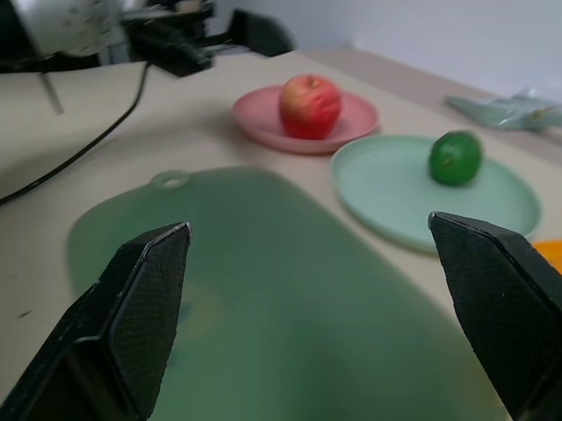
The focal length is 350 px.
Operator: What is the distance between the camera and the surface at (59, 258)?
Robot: That's 10.3 inches.
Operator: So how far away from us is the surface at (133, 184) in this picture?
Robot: Somewhere near 13.5 inches.
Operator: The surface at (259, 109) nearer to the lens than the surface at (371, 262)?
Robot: No
